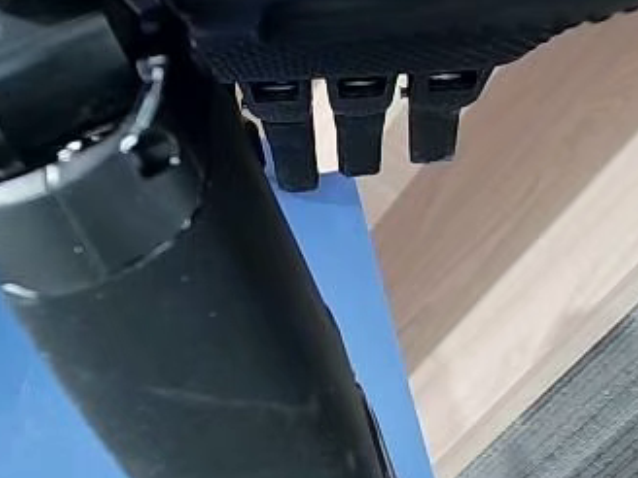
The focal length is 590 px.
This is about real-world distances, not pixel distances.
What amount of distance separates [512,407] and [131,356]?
66.2cm

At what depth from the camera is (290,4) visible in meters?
0.053

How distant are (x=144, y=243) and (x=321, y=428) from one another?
32 mm

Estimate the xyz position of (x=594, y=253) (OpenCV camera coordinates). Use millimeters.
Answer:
(284, 15, 626)

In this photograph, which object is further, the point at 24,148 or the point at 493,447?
the point at 493,447

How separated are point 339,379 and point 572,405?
0.677m

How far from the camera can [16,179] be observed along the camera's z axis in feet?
0.170

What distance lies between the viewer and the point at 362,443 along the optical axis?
0.078 meters

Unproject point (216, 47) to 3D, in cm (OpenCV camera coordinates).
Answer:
(-1.1, -2.1, 6.2)

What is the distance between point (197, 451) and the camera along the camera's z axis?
0.066 m

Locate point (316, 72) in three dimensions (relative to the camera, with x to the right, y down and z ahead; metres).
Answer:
(0.000, -0.021, 0.072)

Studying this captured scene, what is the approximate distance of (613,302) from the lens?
0.606 m

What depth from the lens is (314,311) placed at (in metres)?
0.072

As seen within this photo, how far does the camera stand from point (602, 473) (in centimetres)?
63.2

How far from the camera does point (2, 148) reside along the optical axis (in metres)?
0.055

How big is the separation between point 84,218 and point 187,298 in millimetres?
13

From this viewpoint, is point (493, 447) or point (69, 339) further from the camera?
point (493, 447)

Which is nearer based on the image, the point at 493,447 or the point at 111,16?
the point at 111,16

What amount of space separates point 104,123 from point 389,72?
0.122 feet

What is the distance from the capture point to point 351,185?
0.226 m

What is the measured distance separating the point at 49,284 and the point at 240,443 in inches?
1.10
